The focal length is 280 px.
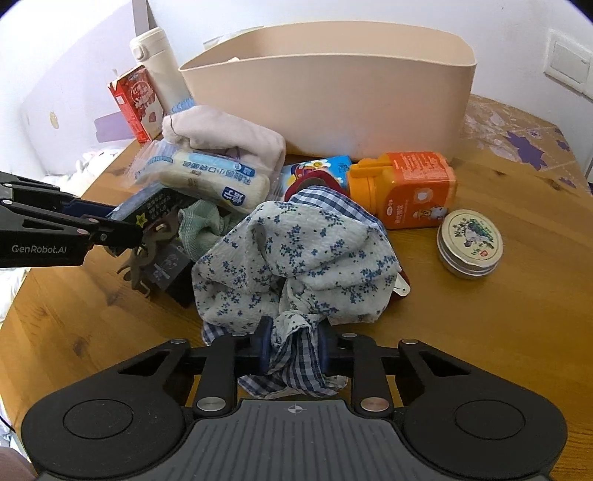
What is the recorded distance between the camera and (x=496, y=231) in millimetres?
171

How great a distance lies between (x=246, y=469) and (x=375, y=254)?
0.10 m

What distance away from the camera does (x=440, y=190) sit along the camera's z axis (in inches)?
6.78

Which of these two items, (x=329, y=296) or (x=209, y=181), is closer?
(x=329, y=296)

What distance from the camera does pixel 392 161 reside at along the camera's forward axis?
0.18m

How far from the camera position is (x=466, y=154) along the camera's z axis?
25.1 cm

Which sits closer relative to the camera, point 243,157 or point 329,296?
point 329,296

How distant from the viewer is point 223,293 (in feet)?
0.47

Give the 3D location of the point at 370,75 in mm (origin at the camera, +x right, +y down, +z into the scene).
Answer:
(54, -134, 163)

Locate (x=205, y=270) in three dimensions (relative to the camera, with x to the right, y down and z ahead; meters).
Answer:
(-0.047, 0.006, 0.139)

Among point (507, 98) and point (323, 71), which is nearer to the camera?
point (323, 71)

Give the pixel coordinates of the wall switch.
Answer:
(567, 67)

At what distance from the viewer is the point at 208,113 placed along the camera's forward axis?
20.5 centimetres

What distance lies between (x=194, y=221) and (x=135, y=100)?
334 millimetres

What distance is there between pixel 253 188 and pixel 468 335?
7.51 inches

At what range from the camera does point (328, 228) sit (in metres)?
0.12

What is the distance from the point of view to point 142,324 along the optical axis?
0.667ft

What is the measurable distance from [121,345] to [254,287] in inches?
6.07
